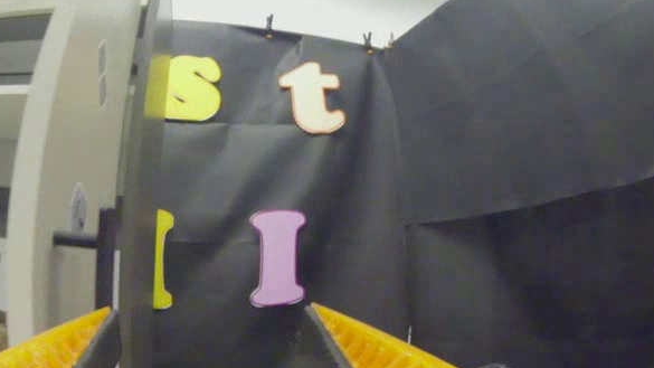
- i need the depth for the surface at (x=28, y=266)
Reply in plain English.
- The surface at (x=28, y=266) sits 4.7 inches from the camera.
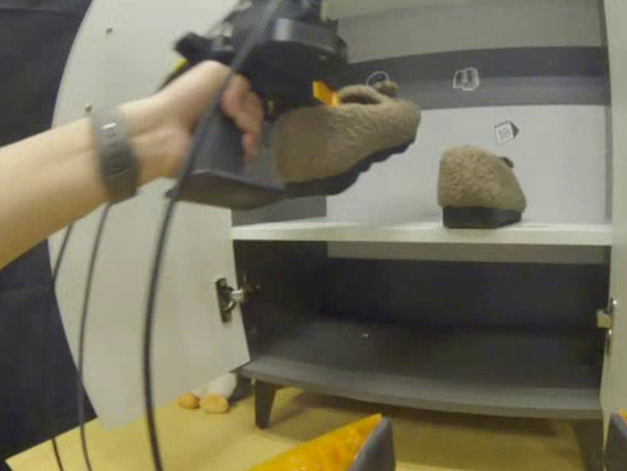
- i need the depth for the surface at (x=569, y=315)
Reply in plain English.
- The surface at (x=569, y=315) sits 21.7 inches from the camera.
